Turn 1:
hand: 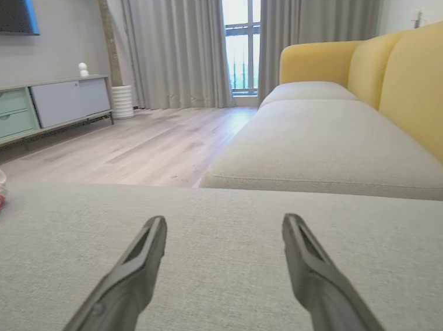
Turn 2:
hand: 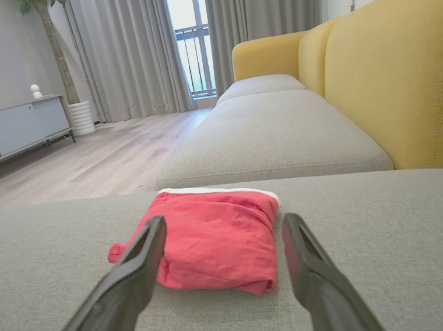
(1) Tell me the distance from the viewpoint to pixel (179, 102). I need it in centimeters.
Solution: 389
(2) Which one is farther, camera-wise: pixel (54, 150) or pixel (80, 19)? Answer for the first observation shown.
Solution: pixel (80, 19)
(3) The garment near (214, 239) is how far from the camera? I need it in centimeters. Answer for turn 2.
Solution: 24
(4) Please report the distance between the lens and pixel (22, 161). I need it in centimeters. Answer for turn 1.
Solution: 201
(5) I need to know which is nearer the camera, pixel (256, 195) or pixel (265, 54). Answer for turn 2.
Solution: pixel (256, 195)
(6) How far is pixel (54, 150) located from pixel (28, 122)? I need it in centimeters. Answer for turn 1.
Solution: 27
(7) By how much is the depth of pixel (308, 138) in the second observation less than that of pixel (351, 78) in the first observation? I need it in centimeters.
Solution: 163
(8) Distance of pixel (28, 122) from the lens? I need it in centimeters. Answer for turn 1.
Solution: 218
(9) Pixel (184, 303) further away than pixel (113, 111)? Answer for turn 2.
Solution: No
